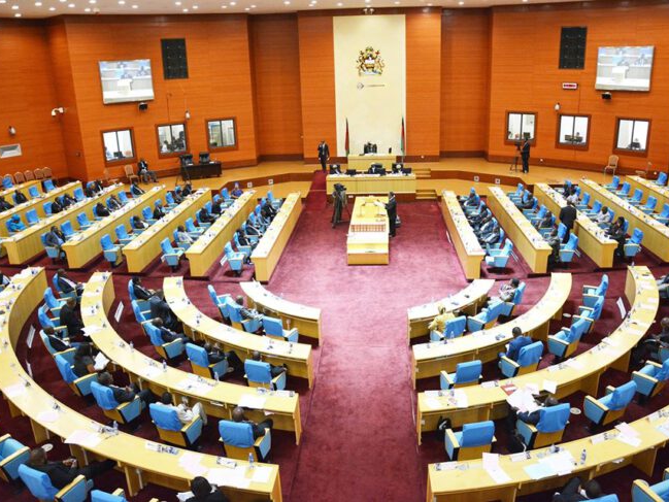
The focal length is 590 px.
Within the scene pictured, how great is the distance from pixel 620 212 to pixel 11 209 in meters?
18.4

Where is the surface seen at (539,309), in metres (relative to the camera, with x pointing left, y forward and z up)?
(-3.90, 11.05, -1.12)

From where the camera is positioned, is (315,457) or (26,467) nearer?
(26,467)

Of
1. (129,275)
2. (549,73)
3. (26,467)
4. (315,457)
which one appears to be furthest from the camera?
(549,73)

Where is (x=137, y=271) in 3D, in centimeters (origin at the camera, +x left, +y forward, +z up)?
(516, 1546, -54)

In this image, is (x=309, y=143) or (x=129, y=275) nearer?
(x=129, y=275)

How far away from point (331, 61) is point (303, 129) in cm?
313

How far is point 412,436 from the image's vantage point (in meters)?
8.56

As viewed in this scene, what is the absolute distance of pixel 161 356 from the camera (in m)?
11.2

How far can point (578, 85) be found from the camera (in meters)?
22.9

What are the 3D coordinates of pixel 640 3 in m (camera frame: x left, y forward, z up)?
(-11.07, 20.99, 8.95)

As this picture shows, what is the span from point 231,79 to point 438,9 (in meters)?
9.16

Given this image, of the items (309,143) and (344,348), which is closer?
(344,348)

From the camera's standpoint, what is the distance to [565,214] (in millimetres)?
15994

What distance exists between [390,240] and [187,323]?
8.29 metres

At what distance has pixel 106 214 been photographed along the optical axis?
742 inches

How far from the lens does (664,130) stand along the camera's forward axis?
21.3m

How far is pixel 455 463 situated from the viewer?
22.8ft

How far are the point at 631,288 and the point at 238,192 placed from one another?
1374 cm

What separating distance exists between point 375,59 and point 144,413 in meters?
19.4

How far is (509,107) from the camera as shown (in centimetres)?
2471

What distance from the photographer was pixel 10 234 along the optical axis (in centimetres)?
1751

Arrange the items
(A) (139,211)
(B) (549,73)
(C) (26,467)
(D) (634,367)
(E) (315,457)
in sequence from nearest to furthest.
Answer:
(C) (26,467) → (E) (315,457) → (D) (634,367) → (A) (139,211) → (B) (549,73)
